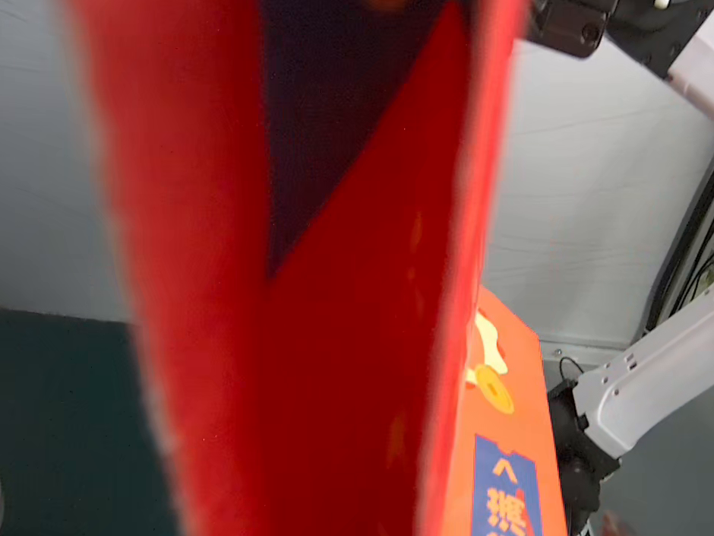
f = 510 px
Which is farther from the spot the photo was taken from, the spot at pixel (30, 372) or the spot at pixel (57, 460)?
The spot at pixel (30, 372).

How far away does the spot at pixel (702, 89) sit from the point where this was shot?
29.2 centimeters.

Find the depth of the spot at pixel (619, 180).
65.2 centimeters.

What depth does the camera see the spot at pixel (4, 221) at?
74.2 centimeters.

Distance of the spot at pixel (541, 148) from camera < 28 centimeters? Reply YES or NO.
NO.

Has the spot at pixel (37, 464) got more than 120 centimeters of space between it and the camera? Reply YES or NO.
NO.

